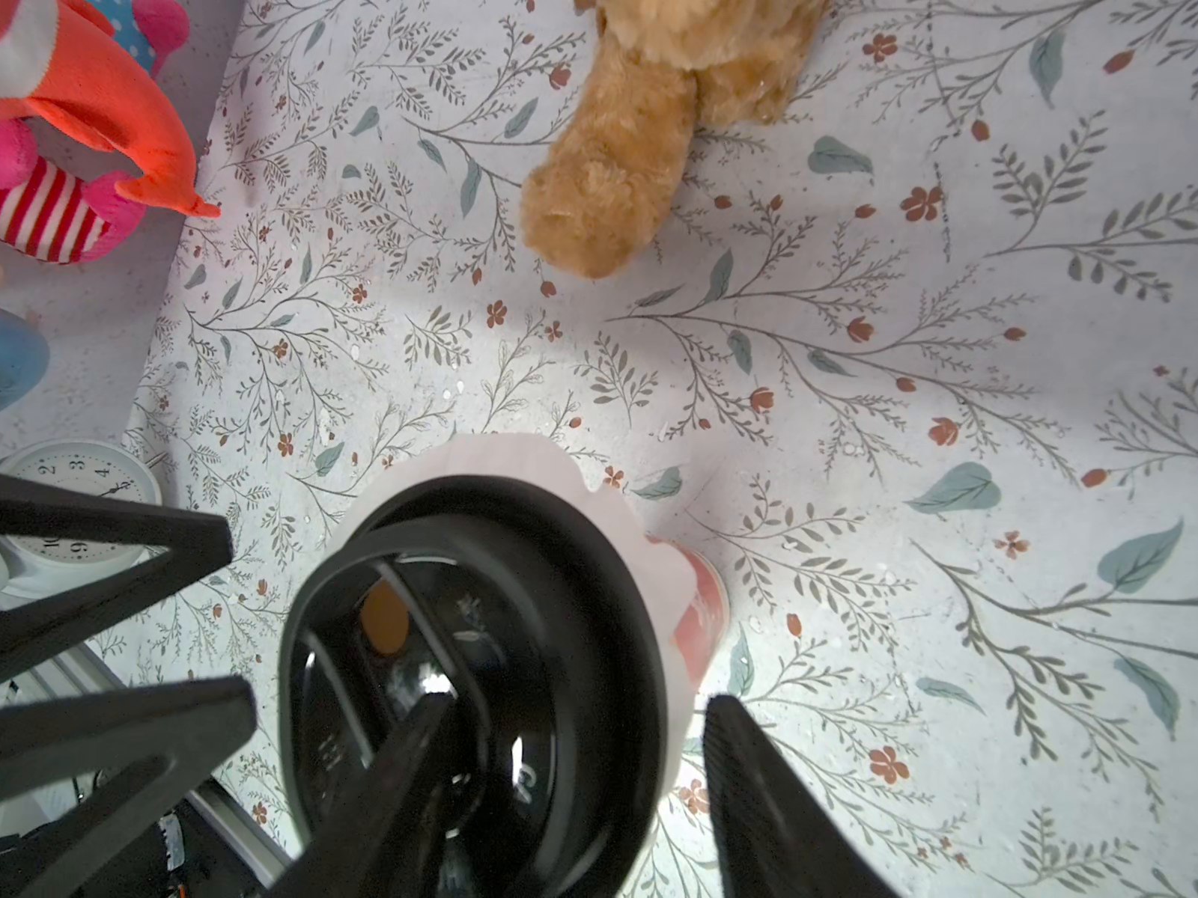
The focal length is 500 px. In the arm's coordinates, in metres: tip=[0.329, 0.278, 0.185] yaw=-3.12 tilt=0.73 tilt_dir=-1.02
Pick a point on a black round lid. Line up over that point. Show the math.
Black round lid: pixel (478, 596)
Where the gripper would land: (582, 726)
Gap right in the image ~ -0.022 m
Gap up in the image ~ 0.022 m
Image right, in the arm's axes = (cos(yaw), sin(yaw)) = (cos(-3.12), sin(-3.12)) = (-1.000, -0.022)
Image up, in the arm's axes = (-sin(yaw), cos(yaw)) = (0.022, -1.000)
Move = gap right * image right + gap up * image up = -0.022 * (-1.000, -0.022) + 0.022 * (0.022, -1.000) = (0.022, -0.022) m
Target = tip + move = (0.329, 0.278) + (0.022, -0.022) = (0.351, 0.256) m
Distance to move = sqrt(0.022**2 + (-0.022)**2) = 0.031 m
Lined up to begin with (within 0.02 m)? 0.031 >= 0.02, so no
